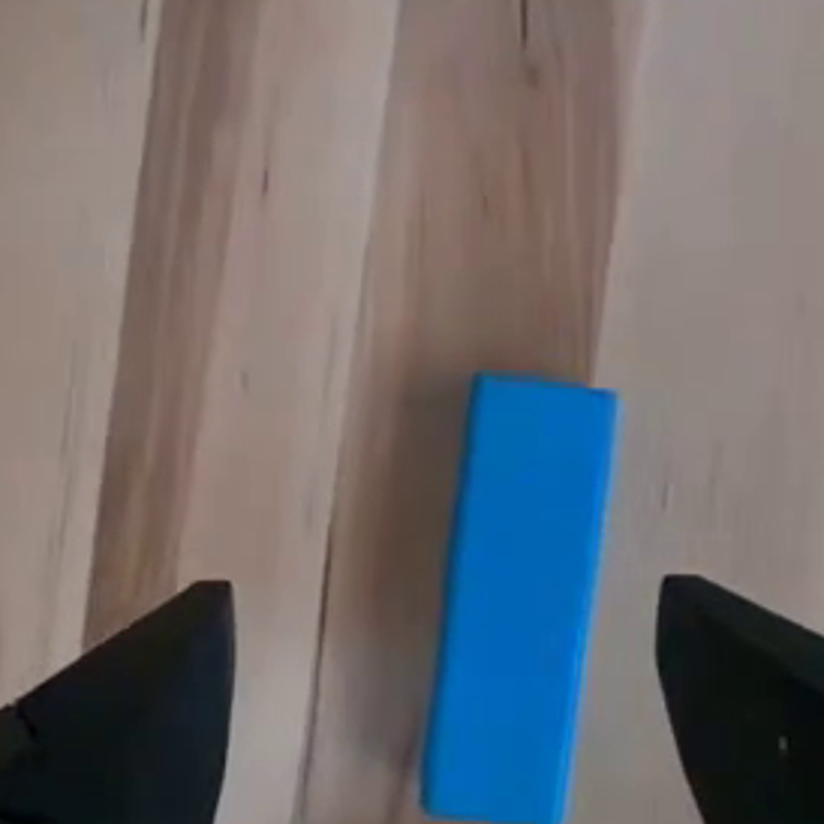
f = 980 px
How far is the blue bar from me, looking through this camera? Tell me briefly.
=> Approximately 16.4 centimetres.
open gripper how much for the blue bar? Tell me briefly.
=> Around 2.5 centimetres across.
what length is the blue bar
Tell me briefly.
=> 7.5 centimetres or so.
